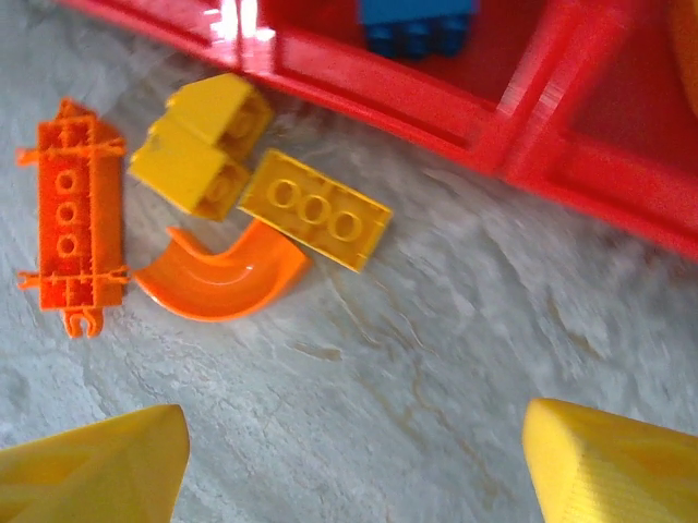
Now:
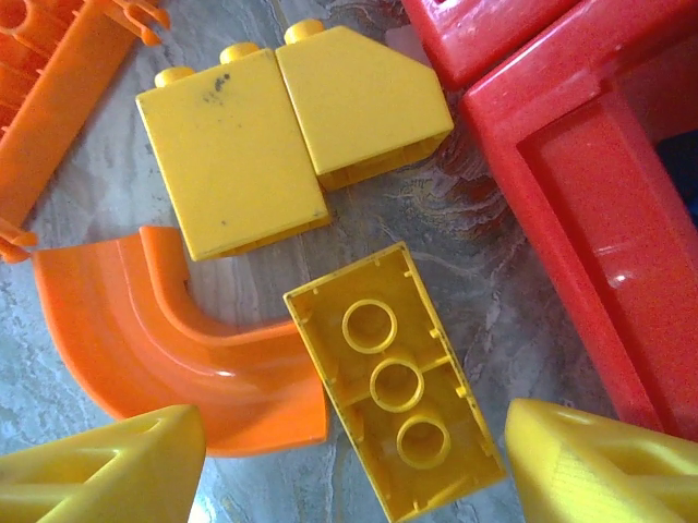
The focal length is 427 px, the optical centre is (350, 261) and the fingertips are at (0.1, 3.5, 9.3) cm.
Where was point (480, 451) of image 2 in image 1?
[373, 210]
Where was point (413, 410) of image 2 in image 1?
[332, 215]
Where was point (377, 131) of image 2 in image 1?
[224, 111]
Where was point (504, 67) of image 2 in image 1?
[245, 49]
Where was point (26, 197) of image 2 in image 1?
[115, 258]
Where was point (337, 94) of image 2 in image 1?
[199, 109]
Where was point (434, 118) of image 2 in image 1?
[241, 88]
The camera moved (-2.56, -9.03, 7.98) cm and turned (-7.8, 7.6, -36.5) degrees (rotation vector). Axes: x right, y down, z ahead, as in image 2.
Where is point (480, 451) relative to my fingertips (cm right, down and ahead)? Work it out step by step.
Match in image 1: (373, 210)
Lens distortion: small
Corrected for the turn = (373, 210) rotated by (7.8, -7.6, 36.5) degrees = (364, 161)
Parallax in y = 161 - 451 = -290 px
Pixels from centre = 161 - 261 = -100 px
Depth = (focal length × move down - pixels from centre × move ahead) / parallax = (427 × (-9.03) - (-100) × 7.98) / (-290) = (-3855.81 - (-798)) / (-290) = -3057.81 / (-290) = 10.5 cm
Right of the camera = (x - centre x) × depth / focal length = (480 - 350) × 10.5 / 427 = 3.2 cm
Down from the camera = (y - centre y) × depth / focal length = (451 - 261) × 10.5 / 427 = 4.7 cm
From the fingertips = (right, down, depth) - fingertips = (3.2, 4.7, 10.5) - (0.1, 3.5, 9.3) = (3.1, 1.2, 1.2) cm
Between the fingers? maybe
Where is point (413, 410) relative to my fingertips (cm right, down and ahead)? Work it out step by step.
Match in image 1: (332, 215)
Lens distortion: small
Corrected for the turn = (332, 215) rotated by (7.8, -7.6, 36.5) degrees = (328, 138)
Parallax in y = 138 - 410 = -272 px
Pixels from centre = 138 - 261 = -123 px
Depth = (focal length × move down - pixels from centre × move ahead) / parallax = (427 × (-9.03) - (-123) × 7.98) / (-272) = (-3855.81 - (-981.54)) / (-272) = -2874.27 / (-272) = 10.6 cm
Right of the camera = (x - centre x) × depth / focal length = (413 - 350) × 10.6 / 427 = 1.6 cm
Down from the camera = (y - centre y) × depth / focal length = (410 - 261) × 10.6 / 427 = 3.7 cm
From the fingertips = (right, down, depth) - fingertips = (1.6, 3.7, 10.6) - (0.1, 3.5, 9.3) = (1.5, 0.2, 1.3) cm
Between the fingers? maybe
